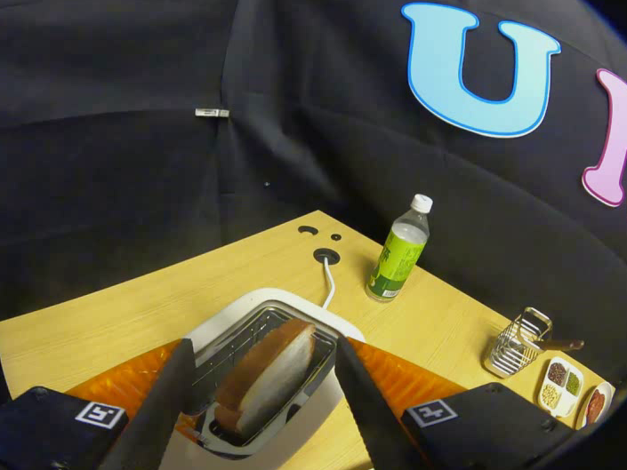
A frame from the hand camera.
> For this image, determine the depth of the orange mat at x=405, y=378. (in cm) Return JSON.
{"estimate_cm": 10.4}
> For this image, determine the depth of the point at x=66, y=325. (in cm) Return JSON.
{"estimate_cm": 28.4}
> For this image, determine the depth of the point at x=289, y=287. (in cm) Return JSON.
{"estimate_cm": 49.9}
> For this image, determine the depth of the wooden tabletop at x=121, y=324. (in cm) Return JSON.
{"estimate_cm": 33.0}
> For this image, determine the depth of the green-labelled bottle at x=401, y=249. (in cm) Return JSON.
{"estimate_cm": 45.1}
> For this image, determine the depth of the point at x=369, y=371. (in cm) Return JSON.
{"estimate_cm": 11.3}
